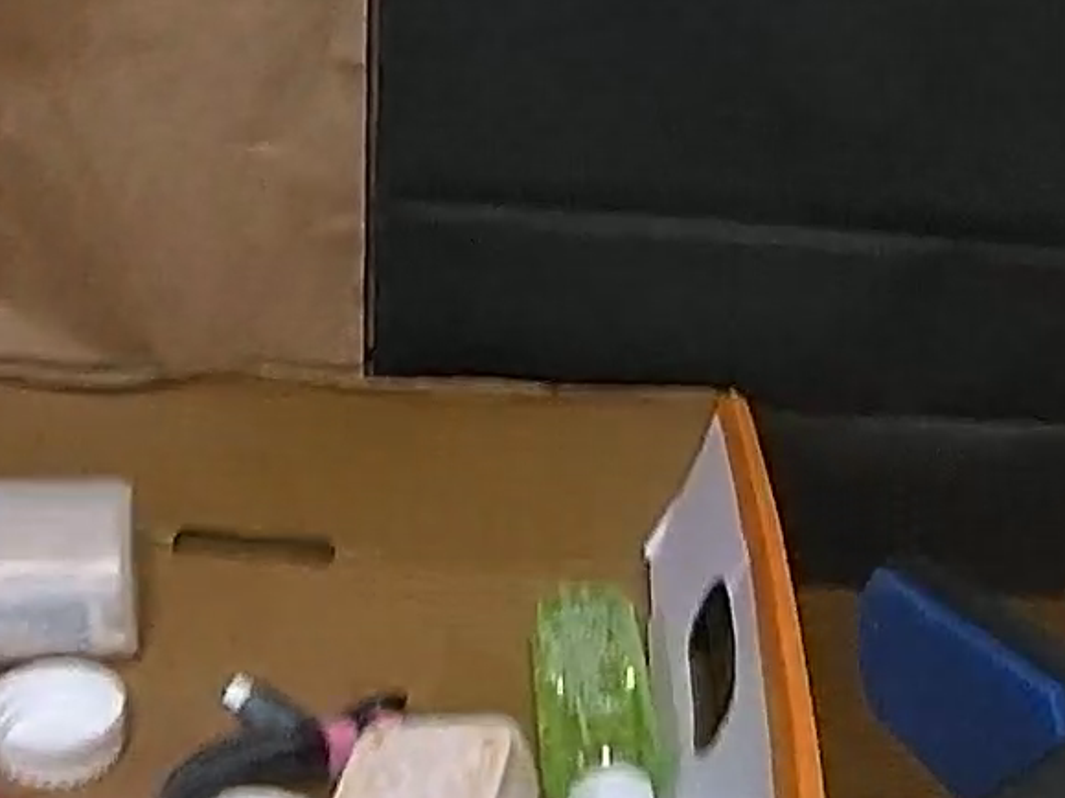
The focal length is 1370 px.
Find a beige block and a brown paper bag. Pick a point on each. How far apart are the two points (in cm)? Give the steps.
Beige block: pixel (433, 782), depth ≈ 29.3 cm
Brown paper bag: pixel (142, 74), depth ≈ 51.7 cm
Gap across the image ≈ 21.7 cm
Depth gap = 51.7 − 29.3 = 22.4 cm
Distance = √(gap across the image² + depth gap²) = √(21.7² + 22.4²) = 31.2 cm
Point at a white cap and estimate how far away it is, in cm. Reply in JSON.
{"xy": [50, 727], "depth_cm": 35.0}
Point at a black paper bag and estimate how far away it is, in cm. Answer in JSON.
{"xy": [764, 0], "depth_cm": 41.7}
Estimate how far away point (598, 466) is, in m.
0.452
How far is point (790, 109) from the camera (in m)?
0.424
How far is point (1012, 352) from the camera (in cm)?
42.3
